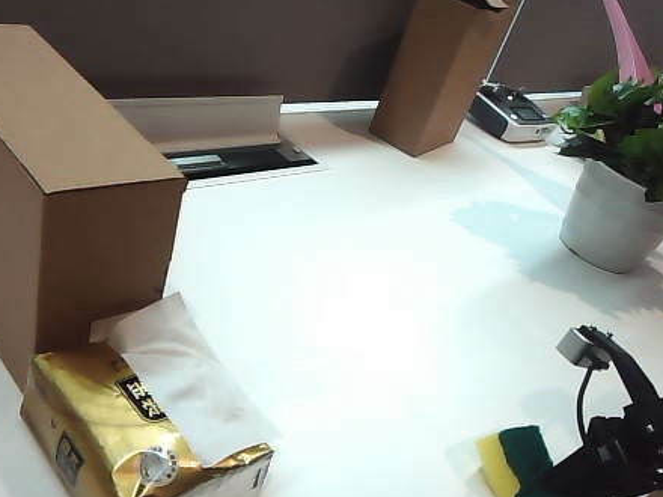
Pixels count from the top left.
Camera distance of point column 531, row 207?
1084 mm
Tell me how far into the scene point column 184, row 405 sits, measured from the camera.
426 mm
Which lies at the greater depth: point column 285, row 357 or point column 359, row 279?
point column 359, row 279
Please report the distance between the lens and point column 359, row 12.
1022 mm
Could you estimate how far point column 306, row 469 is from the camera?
495 mm
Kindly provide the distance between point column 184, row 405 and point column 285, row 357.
173 mm
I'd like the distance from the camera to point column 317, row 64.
1032 mm
